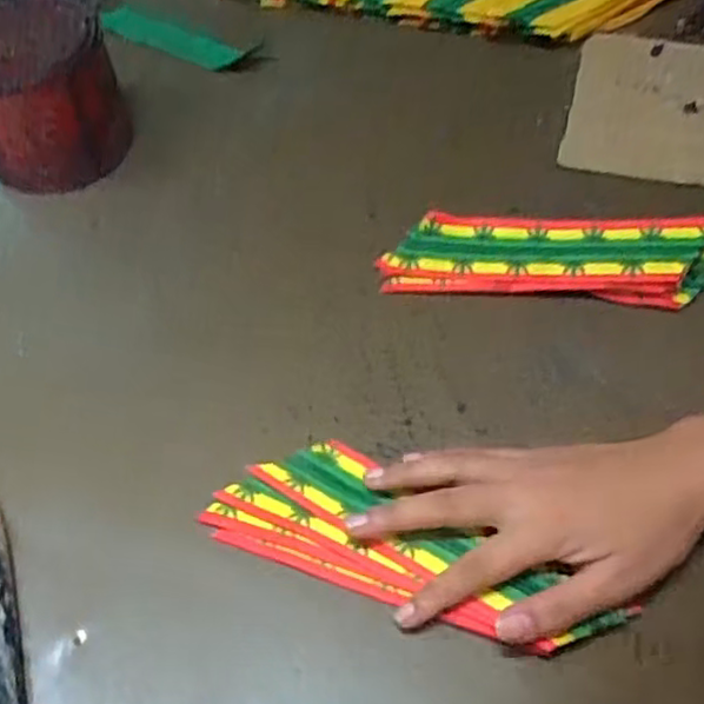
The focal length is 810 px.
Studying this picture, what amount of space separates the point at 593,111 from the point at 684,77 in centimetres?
8.2

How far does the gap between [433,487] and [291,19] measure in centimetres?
46.3

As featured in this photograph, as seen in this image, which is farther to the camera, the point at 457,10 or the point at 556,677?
the point at 457,10

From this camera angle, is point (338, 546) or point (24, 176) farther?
point (24, 176)

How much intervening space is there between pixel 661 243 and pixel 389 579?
0.27 metres

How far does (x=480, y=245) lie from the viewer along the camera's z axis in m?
0.53

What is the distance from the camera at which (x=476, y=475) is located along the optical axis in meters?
0.40

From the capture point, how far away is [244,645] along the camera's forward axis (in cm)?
37.4

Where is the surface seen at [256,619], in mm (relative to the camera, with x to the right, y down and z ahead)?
(-47, 131, 383)

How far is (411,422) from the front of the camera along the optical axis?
456 mm

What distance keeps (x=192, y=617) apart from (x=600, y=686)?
0.645ft

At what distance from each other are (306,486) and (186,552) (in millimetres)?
71

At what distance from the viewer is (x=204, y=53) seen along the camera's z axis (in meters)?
0.70

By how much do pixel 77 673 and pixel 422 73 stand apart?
52.9cm

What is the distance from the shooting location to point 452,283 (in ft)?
1.69

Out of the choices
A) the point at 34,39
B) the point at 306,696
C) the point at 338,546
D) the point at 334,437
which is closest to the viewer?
the point at 306,696

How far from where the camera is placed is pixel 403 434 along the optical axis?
0.45 m

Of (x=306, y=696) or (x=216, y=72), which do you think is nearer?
(x=306, y=696)

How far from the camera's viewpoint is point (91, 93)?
59.1cm

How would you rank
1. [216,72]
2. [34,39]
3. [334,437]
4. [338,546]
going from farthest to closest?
[216,72] > [34,39] > [334,437] > [338,546]

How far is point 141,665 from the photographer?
365 millimetres

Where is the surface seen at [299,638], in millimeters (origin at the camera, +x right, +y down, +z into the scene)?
(-25, 138, 377)

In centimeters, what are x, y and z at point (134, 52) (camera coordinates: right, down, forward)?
(-17.4, -23.6, 65.9)
